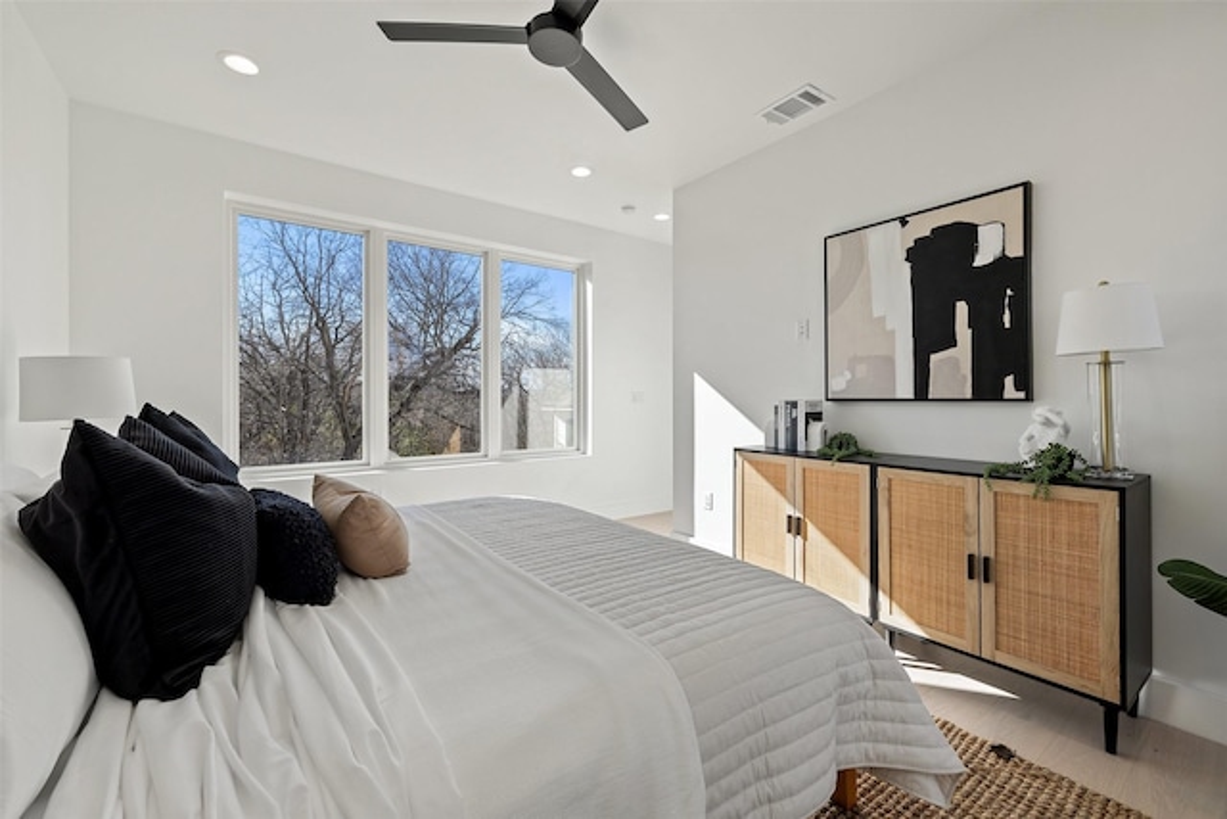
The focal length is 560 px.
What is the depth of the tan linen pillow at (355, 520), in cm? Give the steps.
Edges: (328, 476), (380, 579)
Actual size: about 29.3 cm
Size in the image = sqrt((380 - 328)^2 + (579 - 476)^2) = 115 px
Depth = focal length * actual size / size in the image = 560 * 29.3 / 115 = 142.7 cm
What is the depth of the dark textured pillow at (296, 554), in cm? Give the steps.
Edges: (287, 494), (287, 604)
Actual size: about 24.1 cm
Size in the image = 604 - 494 = 110 px
Depth = focal length * actual size / size in the image = 560 * 24.1 / 110 = 122.7 cm
